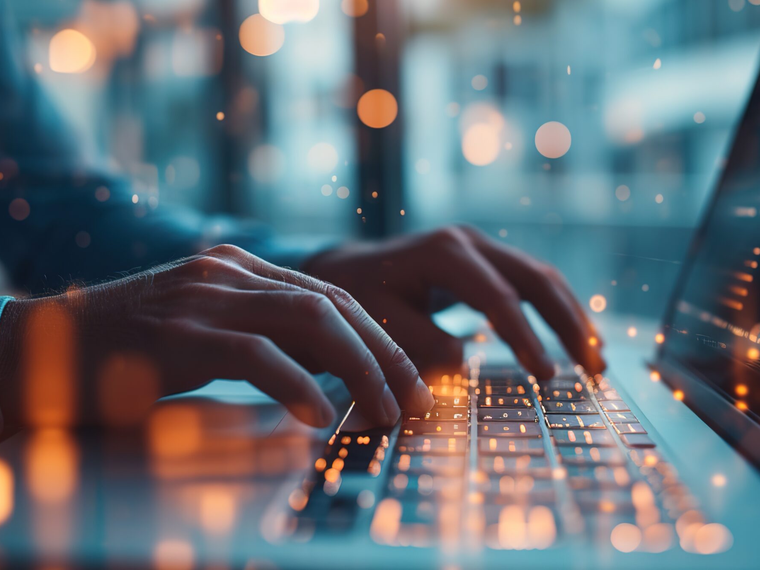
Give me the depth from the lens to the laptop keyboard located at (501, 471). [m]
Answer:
0.200 metres from the camera.
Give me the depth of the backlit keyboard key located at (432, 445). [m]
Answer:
0.223 metres from the camera.
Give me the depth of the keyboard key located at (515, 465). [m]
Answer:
0.203 metres from the camera.
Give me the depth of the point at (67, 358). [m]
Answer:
0.260 metres from the camera.
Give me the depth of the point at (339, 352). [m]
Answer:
0.252 metres from the camera.
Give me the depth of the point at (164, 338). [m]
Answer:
0.258 metres from the camera.
